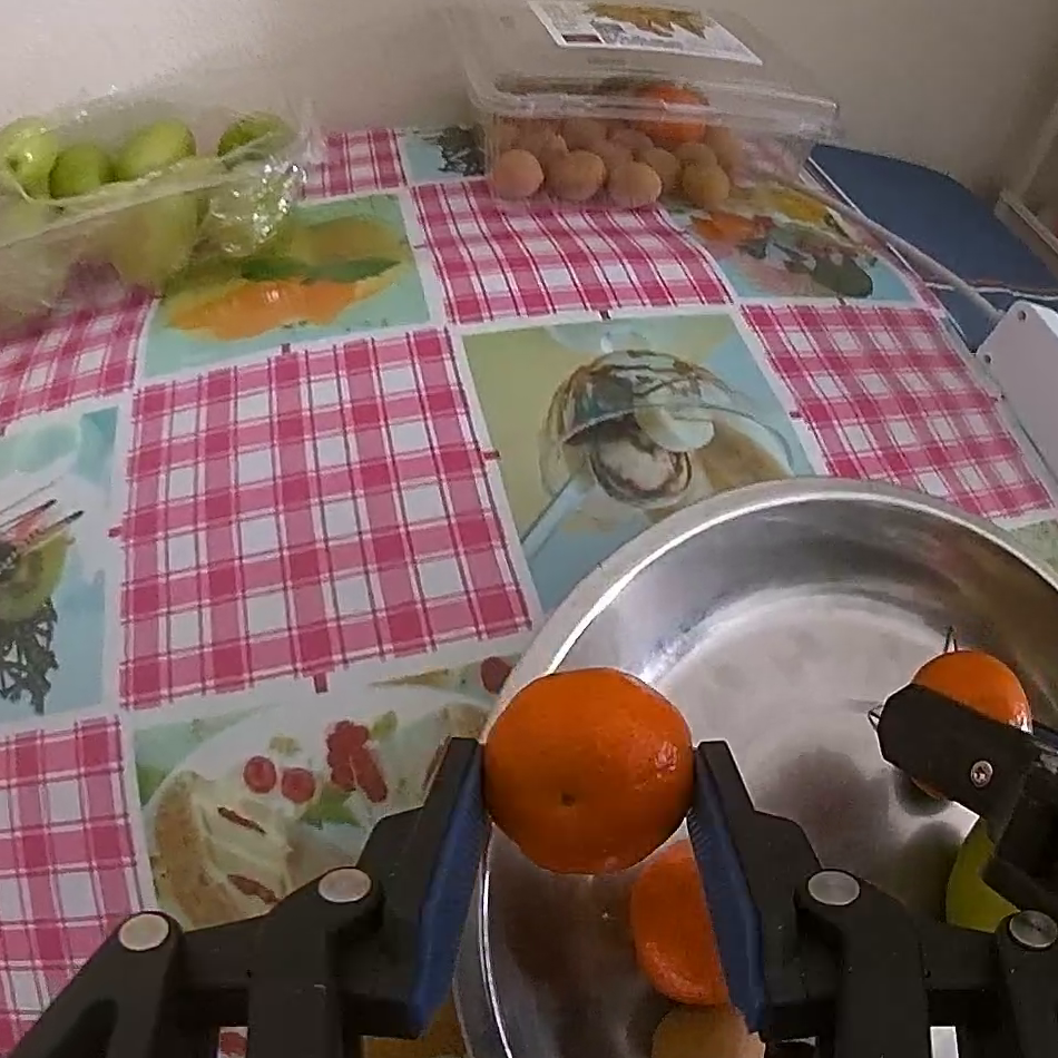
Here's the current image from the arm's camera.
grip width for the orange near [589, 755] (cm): 3.4
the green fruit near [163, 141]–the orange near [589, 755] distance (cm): 34.8
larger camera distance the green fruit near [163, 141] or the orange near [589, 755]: green fruit
